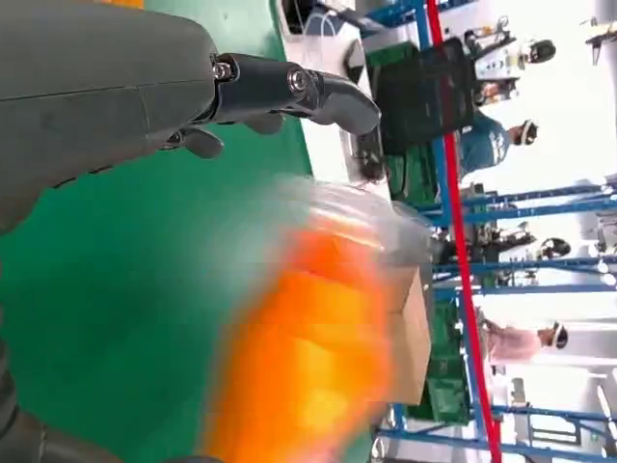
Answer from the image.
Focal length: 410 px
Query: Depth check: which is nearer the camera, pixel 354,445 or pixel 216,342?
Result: Pixel 216,342
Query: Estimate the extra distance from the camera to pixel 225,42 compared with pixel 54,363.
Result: 249mm
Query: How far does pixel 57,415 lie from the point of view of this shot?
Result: 253mm
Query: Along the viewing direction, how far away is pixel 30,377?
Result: 240mm
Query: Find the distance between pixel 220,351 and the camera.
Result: 424mm
